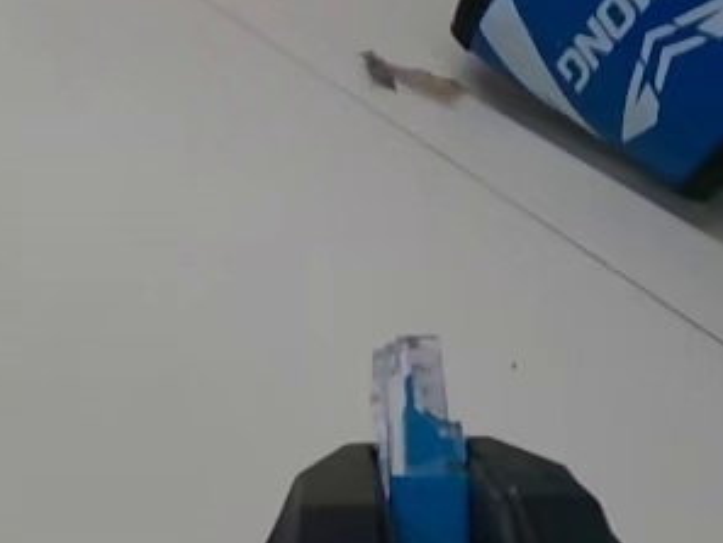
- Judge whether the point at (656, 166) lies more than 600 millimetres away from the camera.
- no
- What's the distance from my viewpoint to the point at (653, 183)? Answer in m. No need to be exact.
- about 0.25 metres
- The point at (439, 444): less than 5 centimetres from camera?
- no
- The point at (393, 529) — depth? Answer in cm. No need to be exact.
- about 8 centimetres
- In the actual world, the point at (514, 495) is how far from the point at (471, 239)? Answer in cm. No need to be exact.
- about 15 centimetres
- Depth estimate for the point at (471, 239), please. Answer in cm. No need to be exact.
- about 23 centimetres
